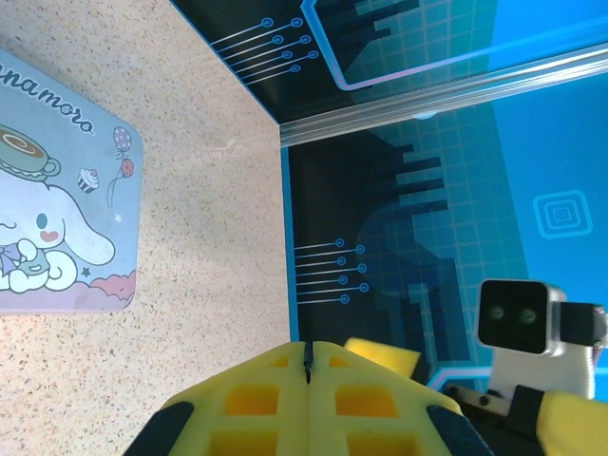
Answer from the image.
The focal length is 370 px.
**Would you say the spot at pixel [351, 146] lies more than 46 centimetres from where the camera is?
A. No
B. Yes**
B.

